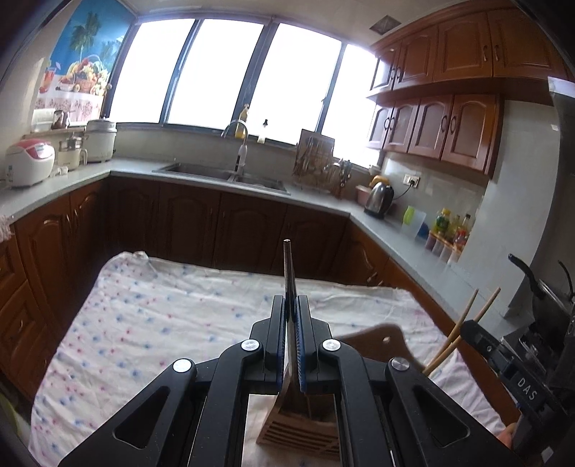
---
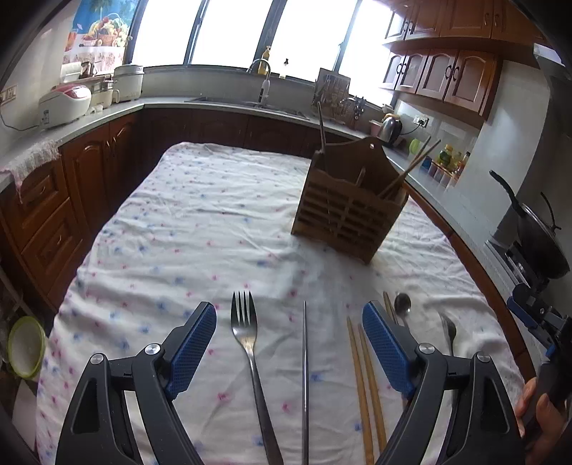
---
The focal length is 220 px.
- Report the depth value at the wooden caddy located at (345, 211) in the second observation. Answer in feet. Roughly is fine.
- 1 ft.
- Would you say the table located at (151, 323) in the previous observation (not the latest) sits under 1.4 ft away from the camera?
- Yes.
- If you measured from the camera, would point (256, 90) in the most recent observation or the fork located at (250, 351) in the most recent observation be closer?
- The fork located at (250, 351) in the most recent observation.
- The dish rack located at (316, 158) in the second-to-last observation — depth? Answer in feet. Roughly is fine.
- 5 ft.
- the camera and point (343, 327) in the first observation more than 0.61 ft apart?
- Yes.
